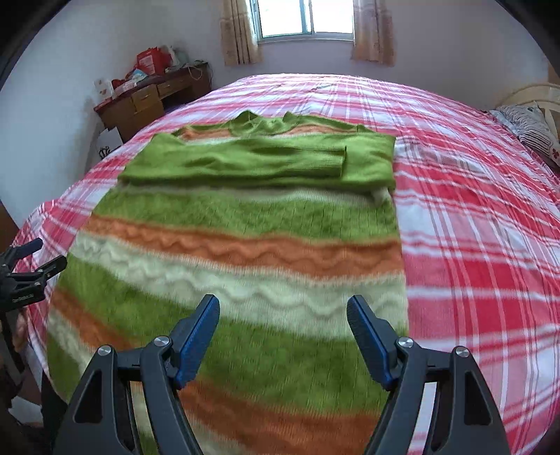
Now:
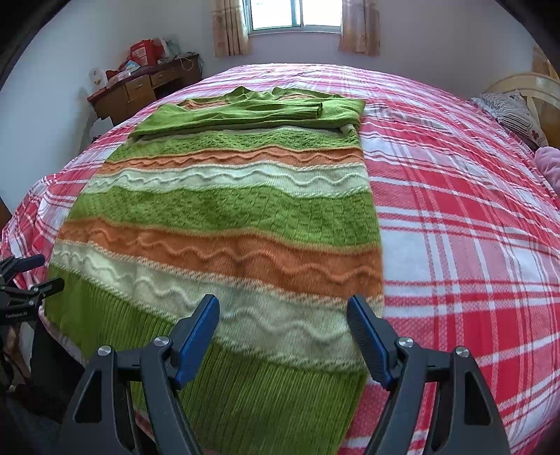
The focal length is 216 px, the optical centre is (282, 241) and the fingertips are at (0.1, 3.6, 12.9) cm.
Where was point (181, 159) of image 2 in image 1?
[168, 238]
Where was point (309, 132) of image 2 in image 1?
[332, 203]
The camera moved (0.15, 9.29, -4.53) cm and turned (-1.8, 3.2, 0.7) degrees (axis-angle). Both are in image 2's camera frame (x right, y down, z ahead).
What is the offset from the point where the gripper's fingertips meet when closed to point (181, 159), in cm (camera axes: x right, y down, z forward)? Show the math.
Match in image 1: (168, 238)
Lens distortion: too large to triangulate
Depth ≈ 23.0 cm
Right of the camera ≈ -12.4 cm
Down from the camera ≈ -10.0 cm
From the fingertips = (right, down, depth) − fingertips = (-12.4, -10.0, 23.0) − (0.1, 3.6, 12.9) = (-12.5, -13.6, 10.1) cm
Would closing now pinch that exact spot? no
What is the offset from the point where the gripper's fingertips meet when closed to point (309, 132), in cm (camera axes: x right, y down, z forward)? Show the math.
Match in image 1: (332, 203)
Lens distortion: too large to triangulate
Depth ≈ 24.1 cm
Right of the camera ≈ 3.4 cm
Down from the camera ≈ -13.5 cm
From the fingertips = (right, down, depth) − fingertips = (3.4, -13.5, 24.1) − (0.1, 3.6, 12.9) = (3.3, -17.1, 11.2) cm
Would closing now pinch that exact spot? no
